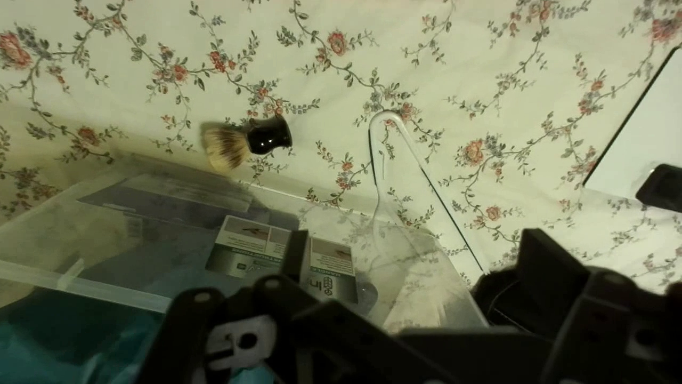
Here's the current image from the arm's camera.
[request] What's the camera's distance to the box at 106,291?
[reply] ~29.5 cm
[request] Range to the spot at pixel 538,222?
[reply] ~59.4 cm
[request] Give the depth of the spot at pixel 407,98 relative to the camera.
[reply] ~49.2 cm
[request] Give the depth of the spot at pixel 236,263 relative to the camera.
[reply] ~38.1 cm
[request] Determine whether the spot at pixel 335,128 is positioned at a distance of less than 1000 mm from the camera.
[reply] yep
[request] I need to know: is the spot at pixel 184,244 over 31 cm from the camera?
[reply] yep
